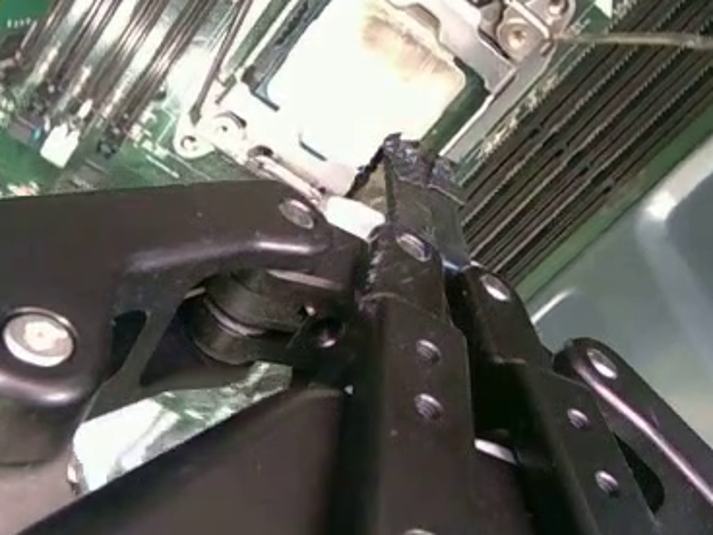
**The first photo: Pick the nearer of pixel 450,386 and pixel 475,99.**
Pixel 450,386.

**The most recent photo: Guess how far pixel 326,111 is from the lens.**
20.9 centimeters.

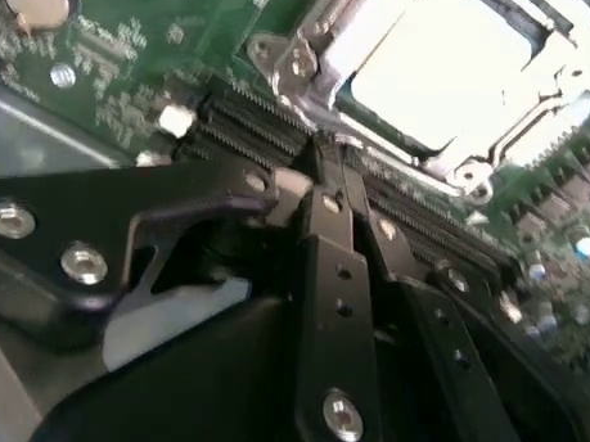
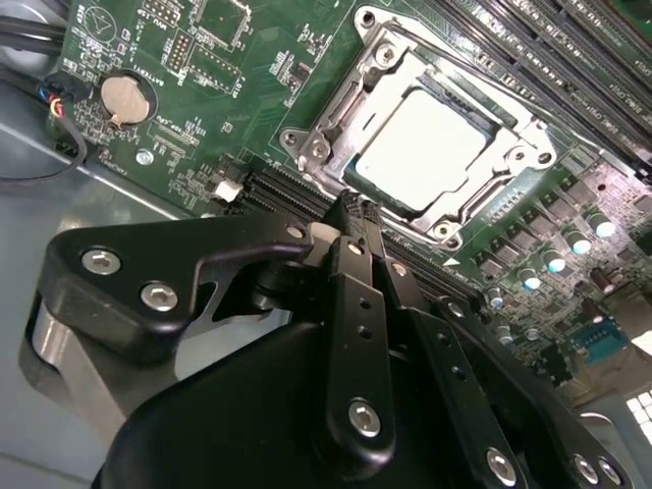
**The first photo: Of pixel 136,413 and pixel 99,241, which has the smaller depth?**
Pixel 99,241.

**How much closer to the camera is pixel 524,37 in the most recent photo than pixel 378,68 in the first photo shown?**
5.9 centimeters.

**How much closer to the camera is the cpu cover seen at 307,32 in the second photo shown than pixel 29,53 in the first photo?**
5.1 centimeters.

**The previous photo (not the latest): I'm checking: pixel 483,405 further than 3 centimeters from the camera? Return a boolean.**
True

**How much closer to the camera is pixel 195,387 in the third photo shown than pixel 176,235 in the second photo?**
3.3 centimeters.

